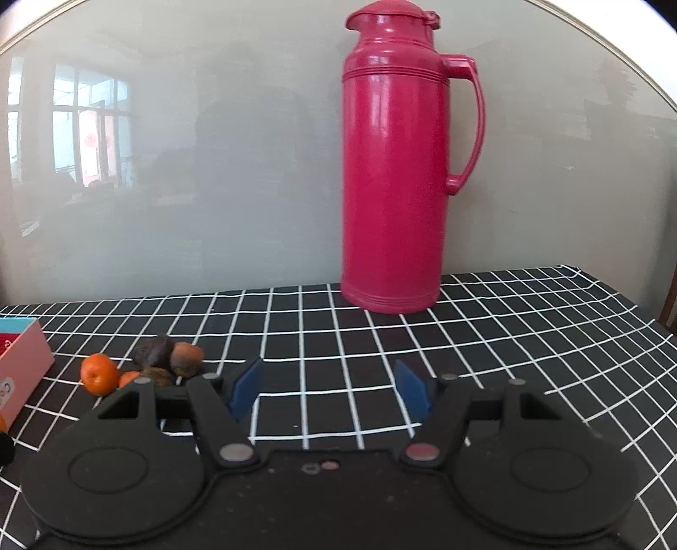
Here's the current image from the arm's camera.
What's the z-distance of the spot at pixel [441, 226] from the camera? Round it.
about 35 cm
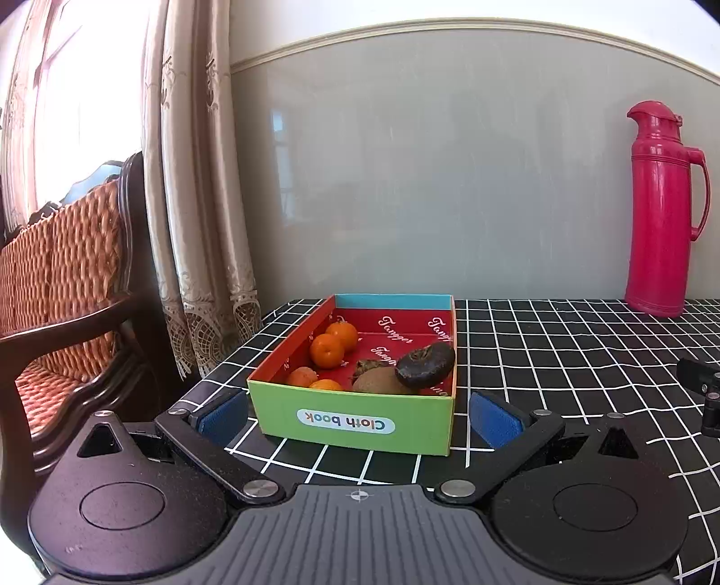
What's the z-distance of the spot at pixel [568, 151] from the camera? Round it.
about 48 cm
